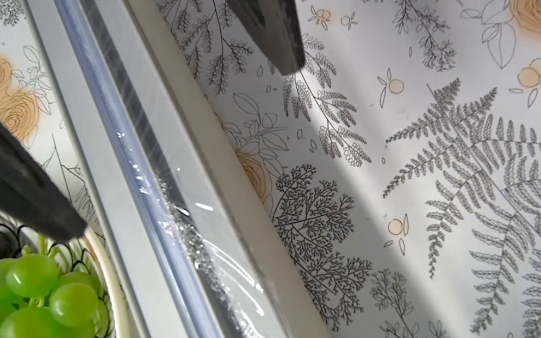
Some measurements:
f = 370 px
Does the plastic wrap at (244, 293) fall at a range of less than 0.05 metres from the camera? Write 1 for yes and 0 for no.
0

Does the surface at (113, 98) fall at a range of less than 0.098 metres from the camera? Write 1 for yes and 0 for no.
0

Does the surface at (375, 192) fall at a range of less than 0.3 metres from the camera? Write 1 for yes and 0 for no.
1

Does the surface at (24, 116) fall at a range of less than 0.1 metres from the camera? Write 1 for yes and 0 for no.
0

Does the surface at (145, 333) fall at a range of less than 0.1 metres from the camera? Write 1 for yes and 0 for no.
0

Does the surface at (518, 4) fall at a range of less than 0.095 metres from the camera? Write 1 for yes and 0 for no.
0

